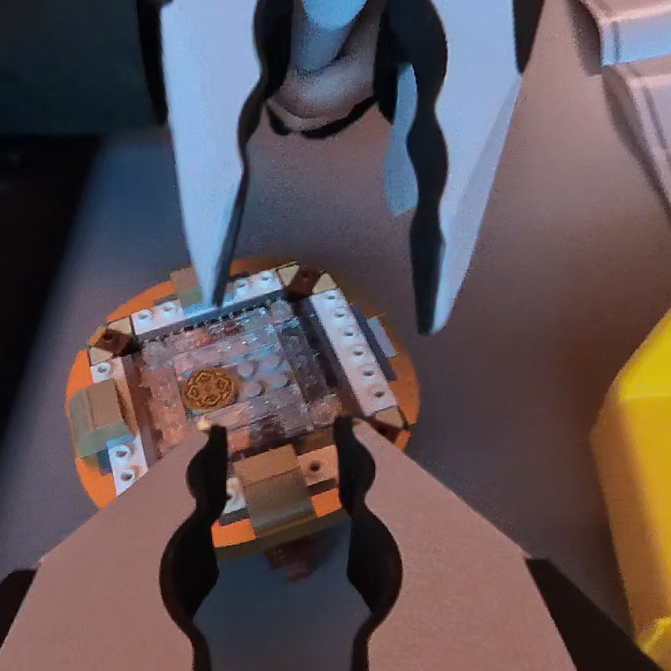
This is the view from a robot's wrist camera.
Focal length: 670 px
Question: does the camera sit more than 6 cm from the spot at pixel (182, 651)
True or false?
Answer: true

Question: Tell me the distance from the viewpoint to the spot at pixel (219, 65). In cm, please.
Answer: 16.6 cm

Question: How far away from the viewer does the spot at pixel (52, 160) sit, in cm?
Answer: 32.0 cm

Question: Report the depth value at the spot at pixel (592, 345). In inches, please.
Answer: 9.9 in

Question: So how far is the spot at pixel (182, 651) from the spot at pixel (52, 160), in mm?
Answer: 293 mm

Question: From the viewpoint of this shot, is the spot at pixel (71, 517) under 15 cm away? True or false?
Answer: false

